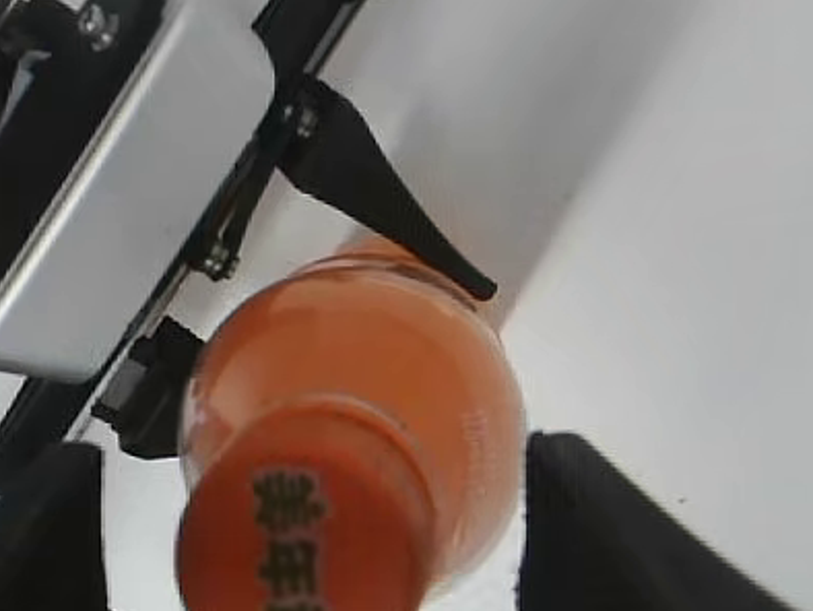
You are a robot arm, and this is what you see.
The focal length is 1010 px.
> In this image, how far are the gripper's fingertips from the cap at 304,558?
About 0.010 m.
